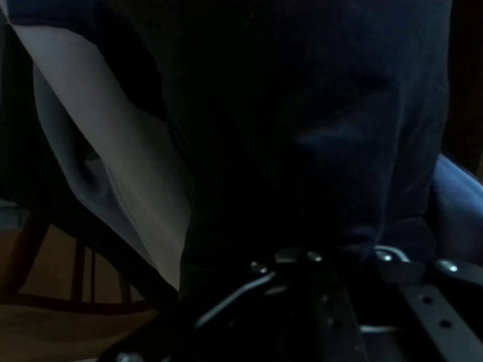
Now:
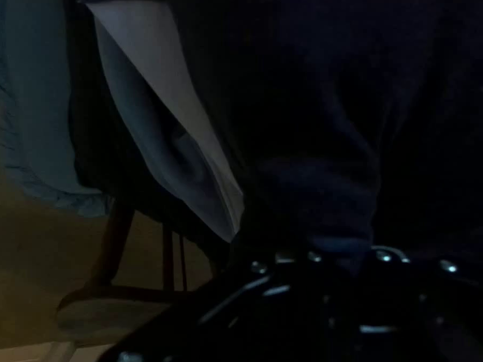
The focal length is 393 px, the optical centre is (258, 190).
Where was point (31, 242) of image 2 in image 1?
out of view
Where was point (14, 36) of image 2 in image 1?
out of view
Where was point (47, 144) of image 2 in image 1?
out of view
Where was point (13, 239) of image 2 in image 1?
out of view
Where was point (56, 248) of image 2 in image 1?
out of view
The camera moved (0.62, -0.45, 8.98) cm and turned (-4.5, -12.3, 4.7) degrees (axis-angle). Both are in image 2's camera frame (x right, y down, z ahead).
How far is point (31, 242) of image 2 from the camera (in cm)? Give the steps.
In image 1: out of view, so can't triangulate
Depth ≈ 121.6 cm
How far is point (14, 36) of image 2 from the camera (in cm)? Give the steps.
In image 1: out of view, so can't triangulate
Depth ≈ 59.2 cm
